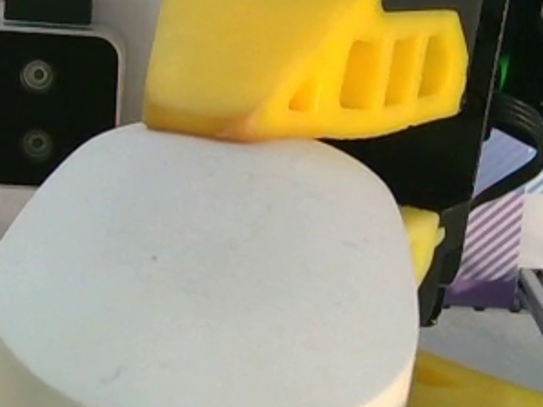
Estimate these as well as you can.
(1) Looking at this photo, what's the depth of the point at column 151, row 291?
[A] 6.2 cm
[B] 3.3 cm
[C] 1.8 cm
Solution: A
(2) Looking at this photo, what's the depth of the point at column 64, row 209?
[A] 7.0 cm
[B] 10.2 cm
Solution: A
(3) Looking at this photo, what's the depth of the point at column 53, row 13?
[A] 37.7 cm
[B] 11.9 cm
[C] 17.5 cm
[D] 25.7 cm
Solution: C
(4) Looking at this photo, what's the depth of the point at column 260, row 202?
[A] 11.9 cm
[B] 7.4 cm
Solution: B
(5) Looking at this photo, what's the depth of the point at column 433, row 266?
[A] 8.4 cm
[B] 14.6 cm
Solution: B
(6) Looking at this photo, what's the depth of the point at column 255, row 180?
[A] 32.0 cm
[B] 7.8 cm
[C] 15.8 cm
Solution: B
